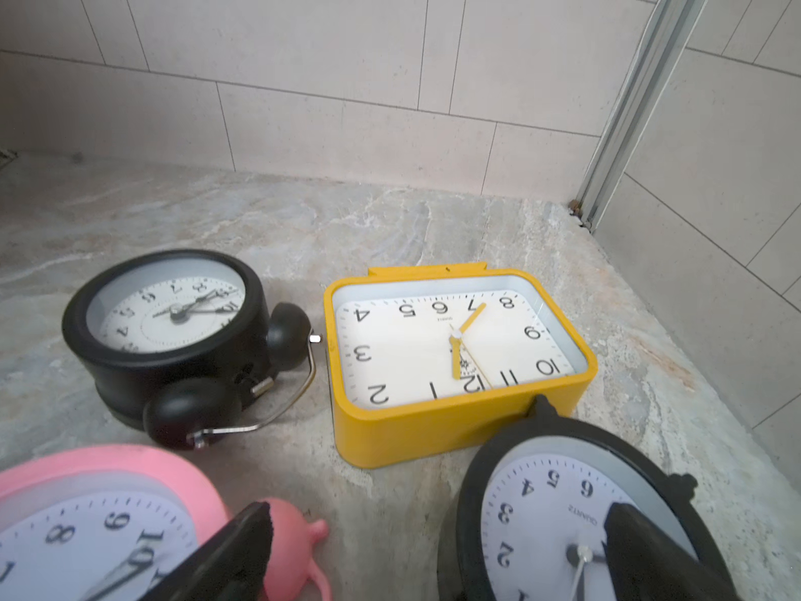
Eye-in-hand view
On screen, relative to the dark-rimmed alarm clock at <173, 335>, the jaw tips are lower.
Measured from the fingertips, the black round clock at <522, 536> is 2 inches away.
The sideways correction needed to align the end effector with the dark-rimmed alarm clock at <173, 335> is 5 inches to the left.
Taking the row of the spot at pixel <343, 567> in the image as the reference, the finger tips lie above it.
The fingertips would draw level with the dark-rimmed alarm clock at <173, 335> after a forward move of 3 inches.
